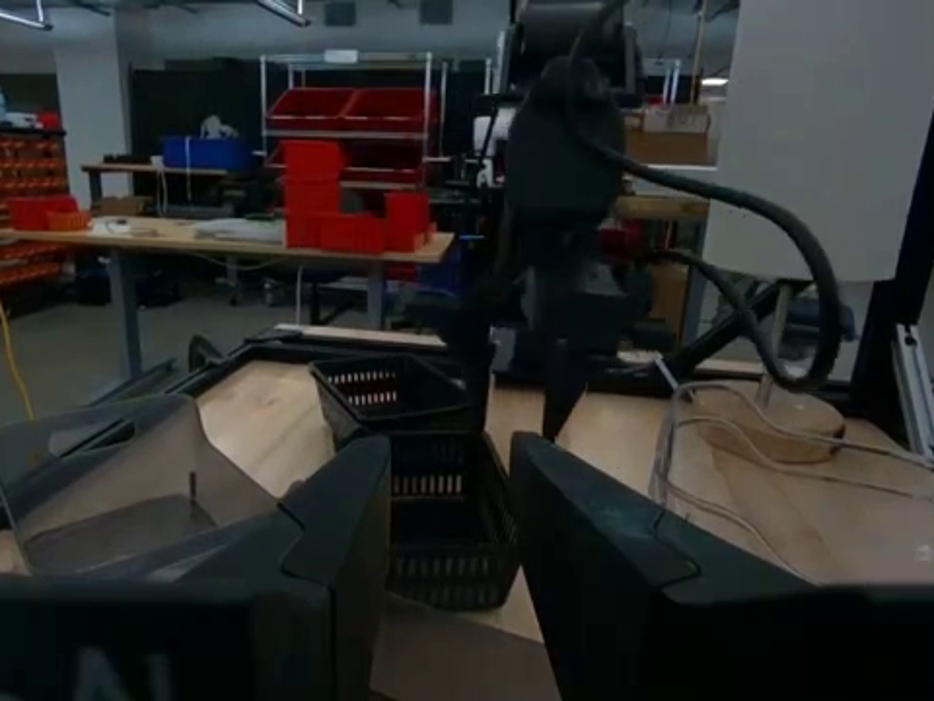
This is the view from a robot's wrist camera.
up or down in the cam view to aim at the black basket at pixel [452, 522]
down
how much further forward from the gripper tips to the black basket at pixel [452, 522]
In mm, please.
279 mm
